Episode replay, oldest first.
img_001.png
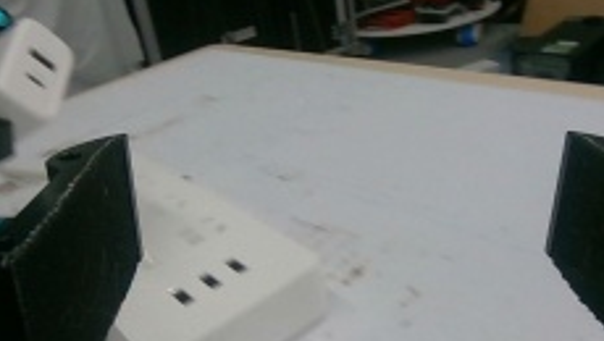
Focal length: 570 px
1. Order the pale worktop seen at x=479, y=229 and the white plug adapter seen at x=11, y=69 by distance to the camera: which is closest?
The white plug adapter.
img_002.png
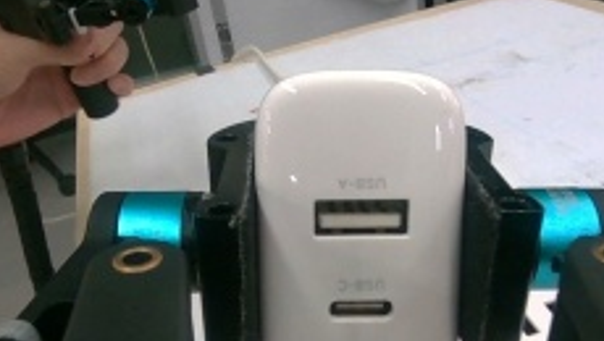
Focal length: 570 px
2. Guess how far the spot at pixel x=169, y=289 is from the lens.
Approximately 69 millimetres.
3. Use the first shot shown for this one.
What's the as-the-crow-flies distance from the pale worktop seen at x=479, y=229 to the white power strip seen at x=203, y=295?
Approximately 152 millimetres.
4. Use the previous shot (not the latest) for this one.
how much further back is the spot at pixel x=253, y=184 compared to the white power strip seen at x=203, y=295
Approximately 151 millimetres.
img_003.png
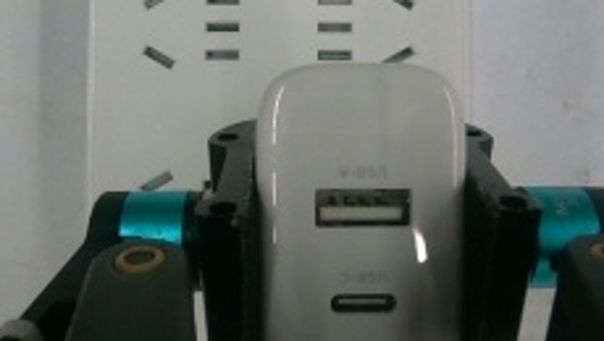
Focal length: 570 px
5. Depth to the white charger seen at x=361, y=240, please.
Approximately 88 millimetres.
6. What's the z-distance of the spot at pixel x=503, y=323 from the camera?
Approximately 86 millimetres.
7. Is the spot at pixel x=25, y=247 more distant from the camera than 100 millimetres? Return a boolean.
True
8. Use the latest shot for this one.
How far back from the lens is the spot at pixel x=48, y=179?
Approximately 157 millimetres.
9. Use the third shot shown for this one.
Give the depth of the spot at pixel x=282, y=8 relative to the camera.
Approximately 131 millimetres.
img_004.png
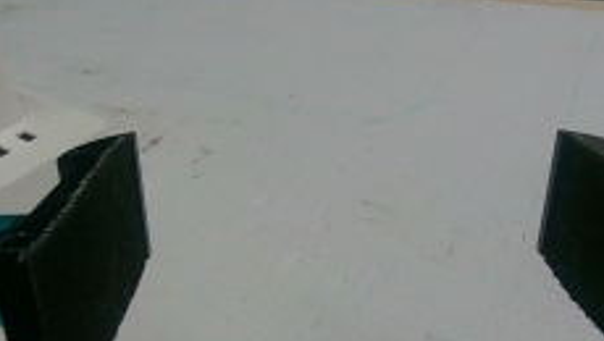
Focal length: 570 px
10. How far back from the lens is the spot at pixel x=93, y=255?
Approximately 87 millimetres.
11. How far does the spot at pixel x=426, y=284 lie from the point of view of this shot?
Approximately 205 millimetres.
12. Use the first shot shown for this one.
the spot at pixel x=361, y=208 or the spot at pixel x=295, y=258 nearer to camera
The spot at pixel x=295, y=258.
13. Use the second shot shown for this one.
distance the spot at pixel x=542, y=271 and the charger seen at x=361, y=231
Approximately 29 millimetres.
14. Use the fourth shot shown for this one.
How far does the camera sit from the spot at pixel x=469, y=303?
Approximately 196 millimetres.
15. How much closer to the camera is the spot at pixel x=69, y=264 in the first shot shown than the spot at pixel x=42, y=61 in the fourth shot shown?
336 millimetres.
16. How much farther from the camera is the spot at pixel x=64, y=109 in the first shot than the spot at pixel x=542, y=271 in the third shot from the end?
532 millimetres.
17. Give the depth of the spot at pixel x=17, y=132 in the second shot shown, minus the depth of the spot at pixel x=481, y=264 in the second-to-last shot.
274 millimetres.
